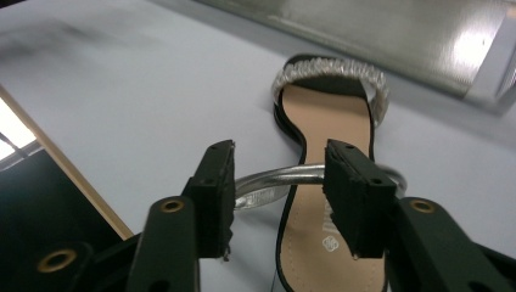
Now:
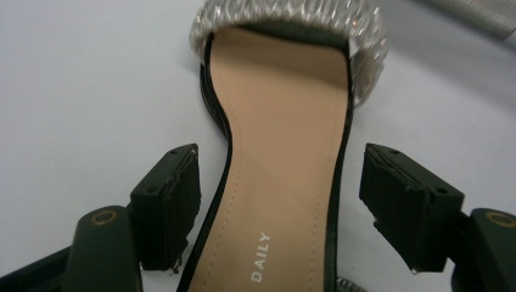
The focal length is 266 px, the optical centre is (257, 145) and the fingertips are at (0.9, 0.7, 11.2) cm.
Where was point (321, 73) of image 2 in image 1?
[352, 107]
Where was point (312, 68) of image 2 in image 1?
[346, 105]
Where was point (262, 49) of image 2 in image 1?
[315, 95]
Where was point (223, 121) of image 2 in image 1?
[296, 131]
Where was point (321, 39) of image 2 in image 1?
[350, 90]
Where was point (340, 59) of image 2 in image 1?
[362, 102]
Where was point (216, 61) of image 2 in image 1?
[286, 101]
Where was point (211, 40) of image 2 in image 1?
[282, 91]
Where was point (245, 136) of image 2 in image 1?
[313, 141]
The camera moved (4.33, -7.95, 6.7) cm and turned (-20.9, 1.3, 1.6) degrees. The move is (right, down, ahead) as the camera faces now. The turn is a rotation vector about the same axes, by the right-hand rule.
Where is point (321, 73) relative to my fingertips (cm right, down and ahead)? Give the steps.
Match in image 1: (352, 107)
Lens distortion: small
Corrected for the turn = (352, 107) rotated by (20.9, -1.3, -1.6) degrees = (355, -5)
Disparity in y = -5 - 73 = -78 px
Pixels from centre = -5 - 145 = -150 px
Depth = (focal length × move down - pixels from centre × move ahead) / disparity = (266 × (-7.95) - (-150) × 6.7) / (-78) = (-2114.7 - (-1005)) / (-78) = -1109.7 / (-78) = 14.2 cm
Right of the camera = (x - centre x) × depth / focal length = (321 - 257) × 14.2 / 266 = 3.4 cm
Down from the camera = (y - centre y) × depth / focal length = (73 - 145) × 14.2 / 266 = -3.8 cm
From the fingertips = (right, down, depth) - fingertips = (3.4, -3.8, 14.2) - (0.9, 0.7, 11.2) = (2.5, -4.5, 3.0) cm
Between the fingers? no
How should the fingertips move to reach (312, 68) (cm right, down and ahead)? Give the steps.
Match in image 1: (346, 105)
Lens distortion: small
Corrected for the turn = (346, 105) rotated by (20.9, -1.3, -1.6) degrees = (348, -7)
Disparity in y = -7 - 68 = -75 px
Pixels from centre = -7 - 145 = -152 px
Depth = (focal length × move down - pixels from centre × move ahead) / disparity = (266 × (-7.95) - (-152) × 6.7) / (-75) = (-2114.7 - (-1018.4)) / (-75) = -1096.3 / (-75) = 14.6 cm
Right of the camera = (x - centre x) × depth / focal length = (312 - 257) × 14.6 / 266 = 3.0 cm
Down from the camera = (y - centre y) × depth / focal length = (68 - 145) × 14.6 / 266 = -4.2 cm
From the fingertips = (right, down, depth) - fingertips = (3.0, -4.2, 14.6) - (0.9, 0.7, 11.2) = (2.1, -4.9, 3.4) cm
Between the fingers? no
